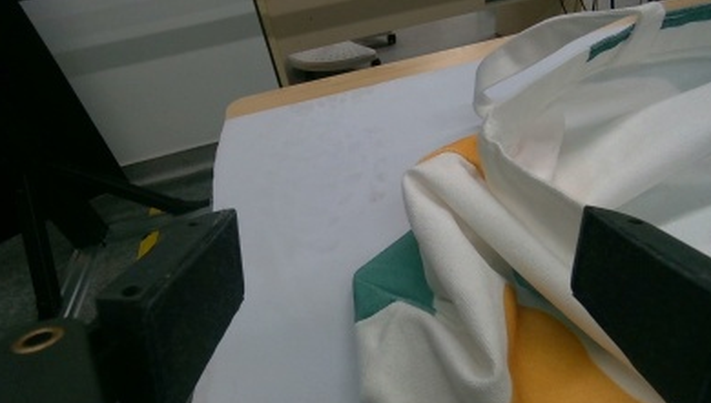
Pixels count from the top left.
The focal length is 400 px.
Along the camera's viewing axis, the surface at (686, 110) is 21cm out.
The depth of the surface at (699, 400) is 6cm.
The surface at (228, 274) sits 9cm from the camera.
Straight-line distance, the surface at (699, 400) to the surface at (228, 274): 9cm.
